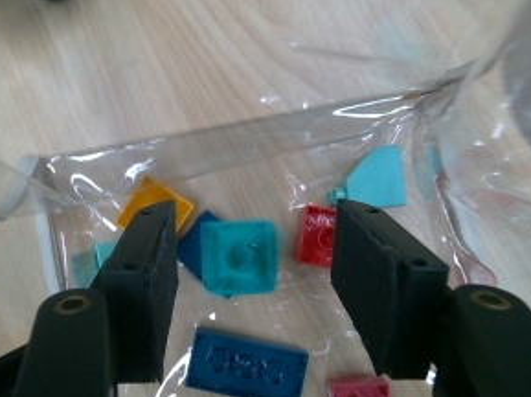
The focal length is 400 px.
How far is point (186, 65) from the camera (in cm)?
24.1
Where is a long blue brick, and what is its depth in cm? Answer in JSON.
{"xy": [248, 368], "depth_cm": 22.3}
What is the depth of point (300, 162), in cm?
23.6
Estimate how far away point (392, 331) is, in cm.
7.6
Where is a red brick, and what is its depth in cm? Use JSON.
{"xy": [315, 234], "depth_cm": 21.7}
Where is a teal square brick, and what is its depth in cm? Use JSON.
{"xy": [243, 256], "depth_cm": 21.4}
